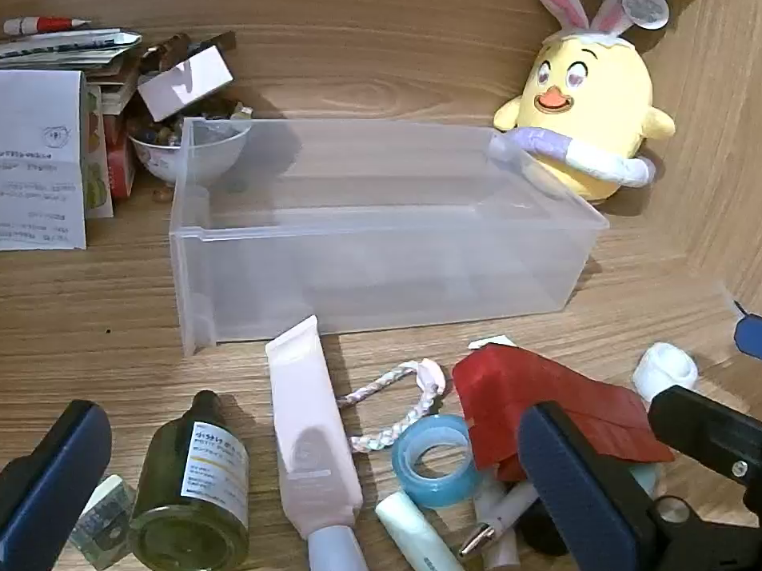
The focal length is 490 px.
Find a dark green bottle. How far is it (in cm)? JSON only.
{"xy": [200, 496], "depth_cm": 14.1}
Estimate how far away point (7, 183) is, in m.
0.297
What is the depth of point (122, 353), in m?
0.254
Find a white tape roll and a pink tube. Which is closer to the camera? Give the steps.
White tape roll: pixel (668, 368), depth ≈ 23.3 cm
Pink tube: pixel (312, 452), depth ≈ 20.1 cm
Comparison: 20.1 < 23.3
Closer: pink tube
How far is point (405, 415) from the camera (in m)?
0.235
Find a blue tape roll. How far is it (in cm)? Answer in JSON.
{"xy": [436, 460], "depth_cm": 20.5}
